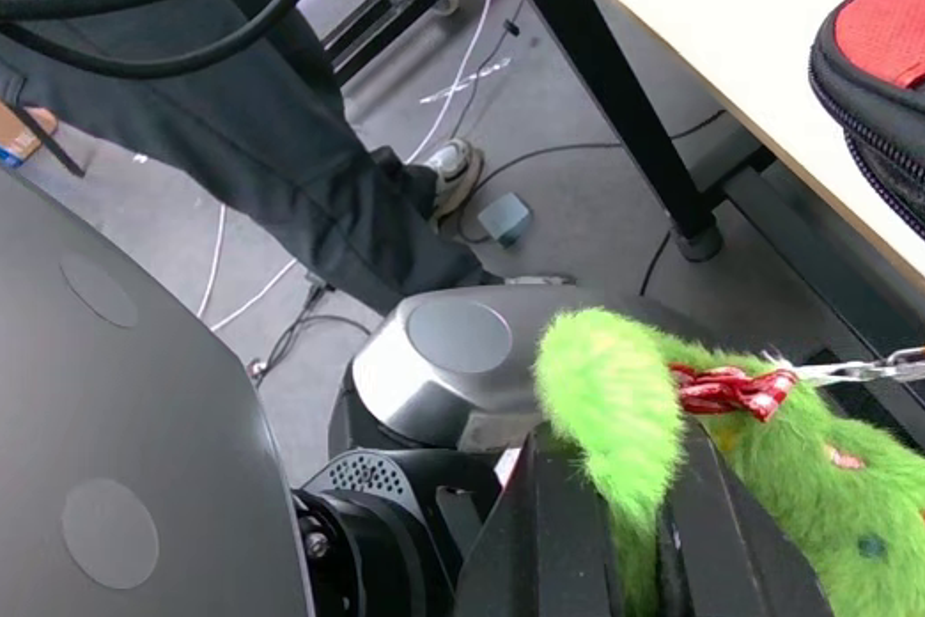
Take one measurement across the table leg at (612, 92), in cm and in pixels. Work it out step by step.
Physical span ≈ 5.1 cm
Opposite edges: (596, 102), (635, 78)
Span in pixels = sqrt((635 - 596)^2 + (102 - 78)^2) = 46 px
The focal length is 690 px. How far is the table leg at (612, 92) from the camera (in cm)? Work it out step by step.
Distance from the camera = focal length * physical span / span in pixels = 690 * 5.1 / 46 = 76.5 cm
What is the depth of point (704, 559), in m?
0.065
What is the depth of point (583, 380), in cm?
8.0
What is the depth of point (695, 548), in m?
0.066
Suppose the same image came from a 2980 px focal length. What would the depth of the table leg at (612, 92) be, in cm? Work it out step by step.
Distance from the camera = focal length * physical span / span in pixels = 2980 * 5.1 / 46 = 330.4 cm
